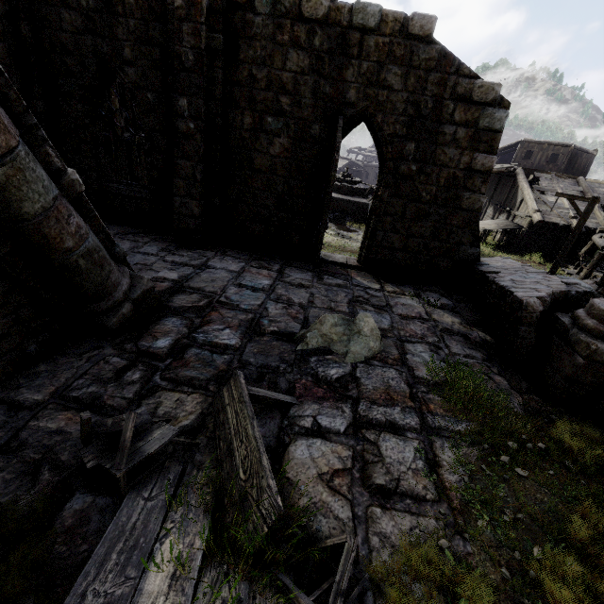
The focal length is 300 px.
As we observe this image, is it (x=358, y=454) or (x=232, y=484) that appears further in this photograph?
(x=358, y=454)

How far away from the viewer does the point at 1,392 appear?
363 centimetres

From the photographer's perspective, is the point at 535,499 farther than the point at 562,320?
No

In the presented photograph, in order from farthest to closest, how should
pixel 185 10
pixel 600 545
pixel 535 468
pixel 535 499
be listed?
1. pixel 185 10
2. pixel 535 468
3. pixel 535 499
4. pixel 600 545

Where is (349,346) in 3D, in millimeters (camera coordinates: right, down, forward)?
(849, 798, 5379)

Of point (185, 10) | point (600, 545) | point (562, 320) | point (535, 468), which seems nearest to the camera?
point (600, 545)

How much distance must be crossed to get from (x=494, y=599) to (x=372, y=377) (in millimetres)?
2779

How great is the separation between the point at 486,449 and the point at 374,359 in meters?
2.05

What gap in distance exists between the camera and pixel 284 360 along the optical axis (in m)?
4.92

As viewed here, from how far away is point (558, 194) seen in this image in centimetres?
1348

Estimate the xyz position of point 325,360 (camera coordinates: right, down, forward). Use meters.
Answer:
(0.39, 0.99, 5.08)

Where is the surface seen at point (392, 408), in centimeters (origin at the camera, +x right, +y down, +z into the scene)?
(131, 154, 439)

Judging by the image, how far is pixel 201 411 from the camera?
384 cm

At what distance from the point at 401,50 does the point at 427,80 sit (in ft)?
2.94

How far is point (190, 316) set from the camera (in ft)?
18.3

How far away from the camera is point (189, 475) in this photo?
10.1ft

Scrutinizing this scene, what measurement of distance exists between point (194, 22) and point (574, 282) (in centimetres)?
975

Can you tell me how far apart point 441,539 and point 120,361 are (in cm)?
446

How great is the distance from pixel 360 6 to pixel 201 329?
769 cm

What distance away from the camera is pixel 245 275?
7566 millimetres

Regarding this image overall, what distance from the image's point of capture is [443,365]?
549 centimetres

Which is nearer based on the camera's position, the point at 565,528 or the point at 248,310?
the point at 565,528

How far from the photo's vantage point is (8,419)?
3.35m
